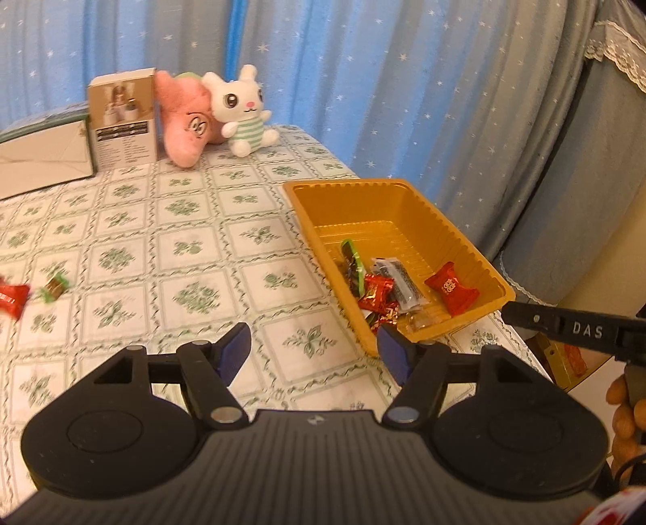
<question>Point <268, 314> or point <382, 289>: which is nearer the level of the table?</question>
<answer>point <268, 314></answer>
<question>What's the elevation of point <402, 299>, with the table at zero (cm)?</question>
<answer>2.1</answer>
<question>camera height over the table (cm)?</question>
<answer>26.8</answer>
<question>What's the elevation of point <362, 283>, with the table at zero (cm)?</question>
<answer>2.9</answer>
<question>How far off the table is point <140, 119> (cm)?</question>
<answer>9.3</answer>
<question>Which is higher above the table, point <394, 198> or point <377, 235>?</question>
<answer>point <394, 198></answer>
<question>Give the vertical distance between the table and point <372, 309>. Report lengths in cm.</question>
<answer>2.7</answer>
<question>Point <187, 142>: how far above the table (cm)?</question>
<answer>4.8</answer>
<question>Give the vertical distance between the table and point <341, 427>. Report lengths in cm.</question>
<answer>20.4</answer>
